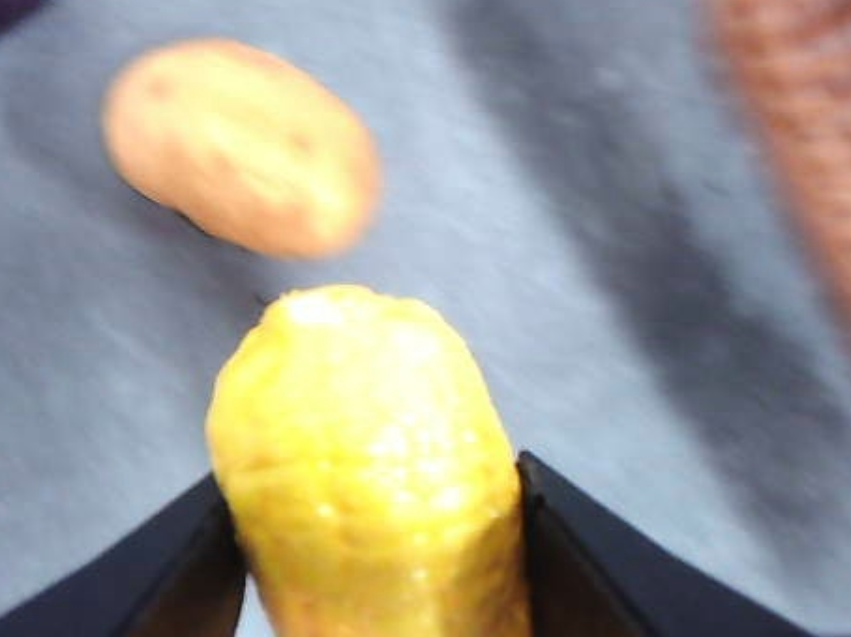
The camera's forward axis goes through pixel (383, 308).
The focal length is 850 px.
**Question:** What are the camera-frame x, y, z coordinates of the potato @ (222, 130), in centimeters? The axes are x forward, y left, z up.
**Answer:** 26.2, 5.0, 5.5

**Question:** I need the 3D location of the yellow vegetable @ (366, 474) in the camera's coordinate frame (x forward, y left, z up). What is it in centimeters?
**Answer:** 11.7, 0.2, -2.3

